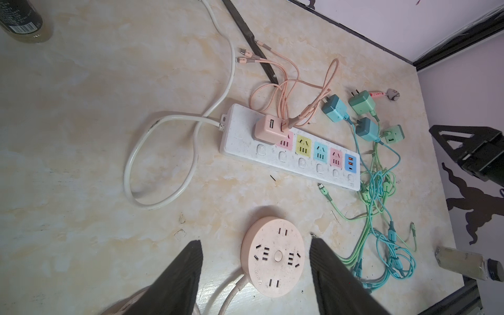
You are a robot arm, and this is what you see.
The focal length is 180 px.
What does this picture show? A pale surface seen from above, with a long white power strip, a round pink object with holes, and several tangled cables and plugs, with dark gripper fingers at the bottom edge.
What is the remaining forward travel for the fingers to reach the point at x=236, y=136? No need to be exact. About 19 centimeters
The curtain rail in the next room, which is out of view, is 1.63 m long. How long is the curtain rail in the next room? The curtain rail is 1.63 m long.
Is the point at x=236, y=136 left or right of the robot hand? Left
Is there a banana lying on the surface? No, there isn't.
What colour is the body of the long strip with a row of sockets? White
